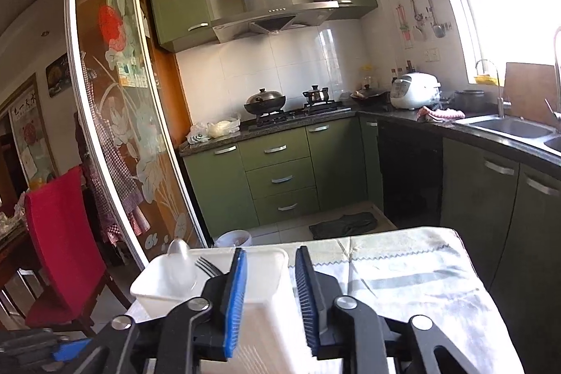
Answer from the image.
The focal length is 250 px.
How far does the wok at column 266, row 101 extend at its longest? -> 0.307 m
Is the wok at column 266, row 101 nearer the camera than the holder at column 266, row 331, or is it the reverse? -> the holder
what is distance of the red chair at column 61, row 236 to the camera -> 0.786 m
